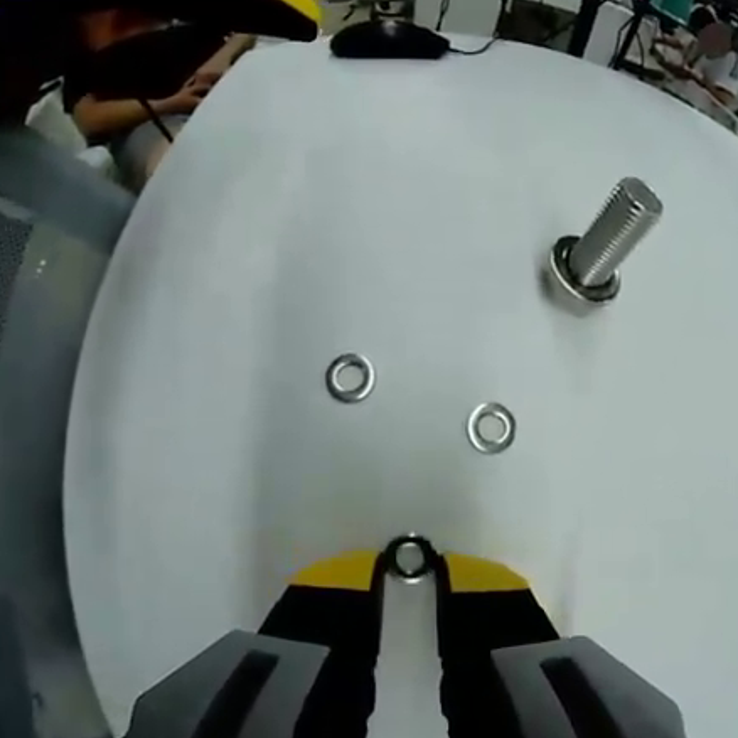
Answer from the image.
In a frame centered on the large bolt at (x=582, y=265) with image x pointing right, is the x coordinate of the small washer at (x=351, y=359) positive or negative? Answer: negative
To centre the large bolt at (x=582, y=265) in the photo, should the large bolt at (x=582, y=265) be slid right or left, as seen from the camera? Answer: left
